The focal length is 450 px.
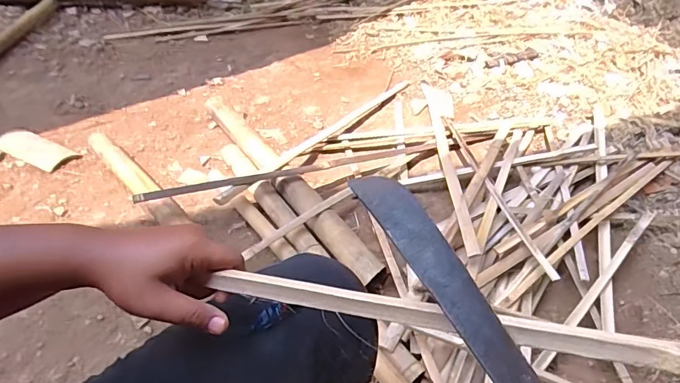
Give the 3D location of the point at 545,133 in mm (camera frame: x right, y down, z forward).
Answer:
(681, -190, 1419)

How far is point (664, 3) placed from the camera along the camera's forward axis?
193.8 cm

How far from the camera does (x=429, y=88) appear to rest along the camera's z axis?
1.619 metres

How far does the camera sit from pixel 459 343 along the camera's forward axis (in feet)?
2.724

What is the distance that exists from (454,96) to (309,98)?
509 mm

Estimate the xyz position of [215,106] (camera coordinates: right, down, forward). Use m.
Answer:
(-0.353, -0.244, 1.371)

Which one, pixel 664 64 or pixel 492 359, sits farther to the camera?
pixel 664 64

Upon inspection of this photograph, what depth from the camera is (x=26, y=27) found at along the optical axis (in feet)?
6.483

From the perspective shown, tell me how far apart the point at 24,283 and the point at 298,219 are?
636 millimetres

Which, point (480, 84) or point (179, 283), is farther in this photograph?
point (480, 84)

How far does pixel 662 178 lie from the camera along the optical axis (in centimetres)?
124.8

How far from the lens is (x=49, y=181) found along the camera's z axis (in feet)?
4.074

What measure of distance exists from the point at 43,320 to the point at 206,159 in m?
0.533

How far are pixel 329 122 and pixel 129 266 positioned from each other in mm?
1063

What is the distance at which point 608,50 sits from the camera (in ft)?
5.903

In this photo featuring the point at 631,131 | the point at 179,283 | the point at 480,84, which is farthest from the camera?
the point at 480,84

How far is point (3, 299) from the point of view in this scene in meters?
0.407

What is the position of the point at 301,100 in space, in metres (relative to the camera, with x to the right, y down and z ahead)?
(-0.119, -0.301, 1.540)

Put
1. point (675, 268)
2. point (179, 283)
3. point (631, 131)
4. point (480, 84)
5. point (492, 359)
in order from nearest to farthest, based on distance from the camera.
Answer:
1. point (492, 359)
2. point (179, 283)
3. point (675, 268)
4. point (631, 131)
5. point (480, 84)

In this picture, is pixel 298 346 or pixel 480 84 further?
pixel 480 84

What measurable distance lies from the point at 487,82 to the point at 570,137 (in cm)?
37.2

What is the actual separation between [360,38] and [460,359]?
1.415 m

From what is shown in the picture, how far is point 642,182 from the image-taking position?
3.802 ft
